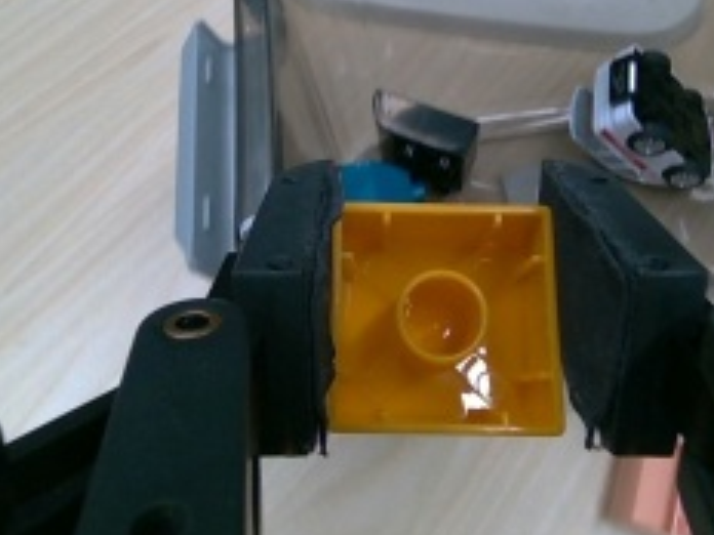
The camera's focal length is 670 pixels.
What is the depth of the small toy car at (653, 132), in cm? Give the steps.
Real size ≈ 6.3 cm
Edge pixels: (596, 75), (703, 181)
Apparent size = √((703 − 596)² + (181 − 75)²) = 151 px
Depth = focal length × real size / apparent size = 670 × 6.3 / 151 = 28.0 cm
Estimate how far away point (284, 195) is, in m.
0.10
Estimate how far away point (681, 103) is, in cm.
27.9
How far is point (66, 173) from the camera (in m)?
0.33
